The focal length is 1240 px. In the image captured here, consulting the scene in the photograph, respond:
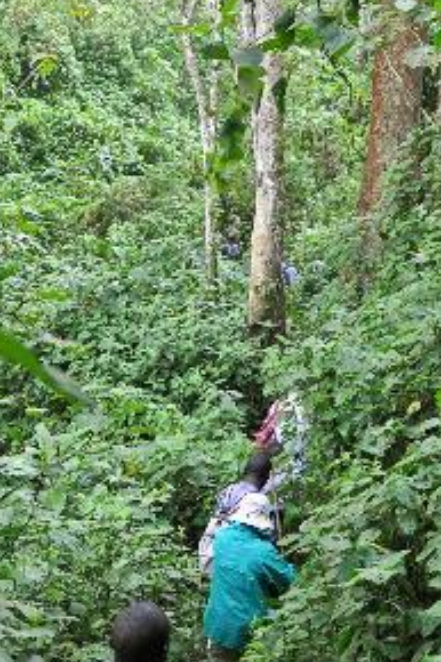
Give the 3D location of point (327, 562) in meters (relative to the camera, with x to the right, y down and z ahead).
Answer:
(0.51, 1.10, 5.90)

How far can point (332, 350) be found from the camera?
7.97 m

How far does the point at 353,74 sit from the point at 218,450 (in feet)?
27.8

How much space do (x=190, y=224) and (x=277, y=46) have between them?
12.8 m

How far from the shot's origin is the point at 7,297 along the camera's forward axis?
779 cm

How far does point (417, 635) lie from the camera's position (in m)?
5.32

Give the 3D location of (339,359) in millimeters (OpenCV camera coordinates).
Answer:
(746, 178, 7729)

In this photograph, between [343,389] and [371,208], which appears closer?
[343,389]

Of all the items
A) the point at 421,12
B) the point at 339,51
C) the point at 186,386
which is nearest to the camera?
the point at 339,51

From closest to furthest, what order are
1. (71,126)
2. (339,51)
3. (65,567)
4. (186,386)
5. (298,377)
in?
1. (339,51)
2. (65,567)
3. (298,377)
4. (186,386)
5. (71,126)

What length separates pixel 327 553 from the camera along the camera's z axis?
19.2ft

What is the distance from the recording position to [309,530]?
236 inches

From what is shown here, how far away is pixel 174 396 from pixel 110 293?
97.2 inches

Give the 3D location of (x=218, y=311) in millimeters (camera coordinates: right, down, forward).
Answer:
(-21, -202, 12729)

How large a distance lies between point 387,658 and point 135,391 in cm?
461

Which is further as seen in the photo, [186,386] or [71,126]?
[71,126]

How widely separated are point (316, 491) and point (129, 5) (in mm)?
17870

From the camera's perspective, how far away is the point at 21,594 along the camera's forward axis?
575 centimetres

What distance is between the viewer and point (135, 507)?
7549mm

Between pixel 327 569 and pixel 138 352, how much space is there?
6.28 meters

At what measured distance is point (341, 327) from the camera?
9278 mm

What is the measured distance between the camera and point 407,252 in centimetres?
1029
